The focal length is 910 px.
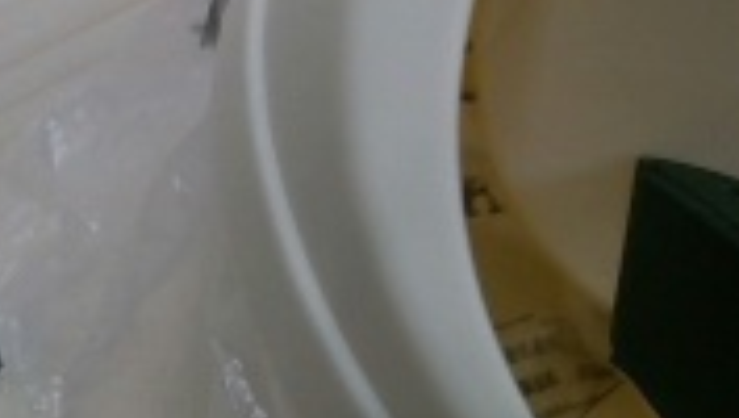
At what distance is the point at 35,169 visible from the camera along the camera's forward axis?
22.4 centimetres

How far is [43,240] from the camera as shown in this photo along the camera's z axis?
8.50 inches

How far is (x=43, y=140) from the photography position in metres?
0.229

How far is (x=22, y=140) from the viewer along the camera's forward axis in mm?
227
